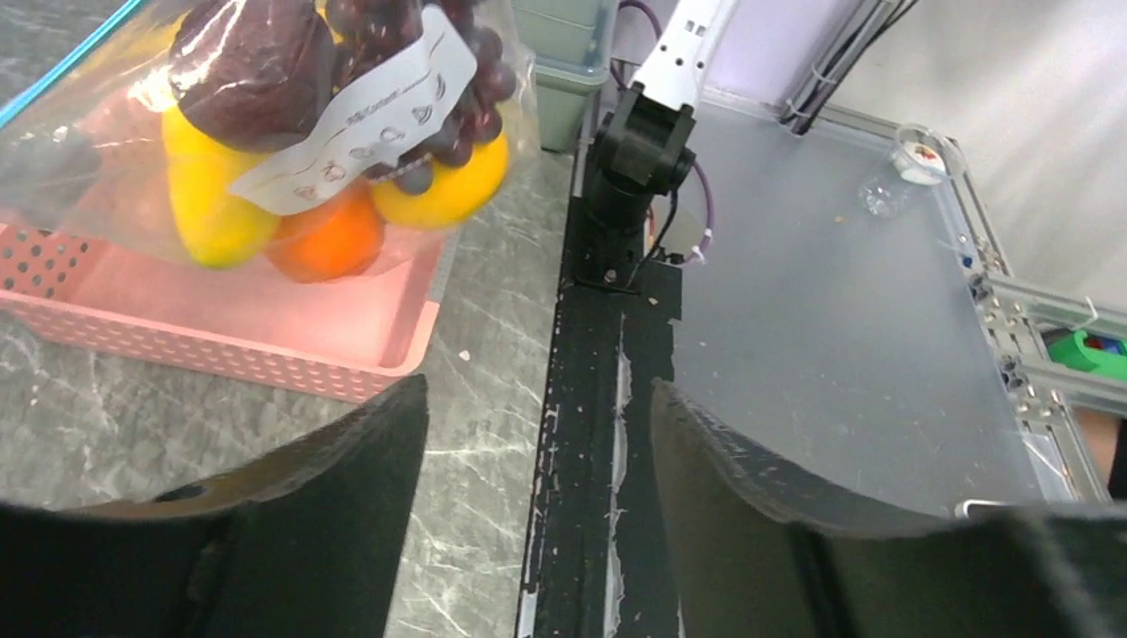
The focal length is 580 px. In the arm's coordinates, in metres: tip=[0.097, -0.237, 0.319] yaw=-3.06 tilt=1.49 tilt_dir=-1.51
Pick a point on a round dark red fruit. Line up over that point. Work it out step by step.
Round dark red fruit: pixel (251, 56)
Spot straight below the gripper: (459, 589)
Gap right in the image ≈ -0.109 m
Gap up in the image ≈ 0.124 m
Image right, in the arm's axes = (cos(yaw), sin(yaw)) = (cos(-3.06), sin(-3.06)) = (-0.997, -0.082)
Image up, in the arm's axes = (-sin(yaw), cos(yaw)) = (0.082, -0.997)
Move = gap right × image right + gap up × image up = -0.109 × (-0.997, -0.082) + 0.124 × (0.082, -0.997) = (0.119, -0.115) m
Target = tip + move = (0.097, -0.237) + (0.119, -0.115) = (0.216, -0.352) m
Length of the move = √(0.119² + (-0.115)²) = 0.165 m
Lined up before the move (within 0.02 m)? 0.165 ≥ 0.02, so no
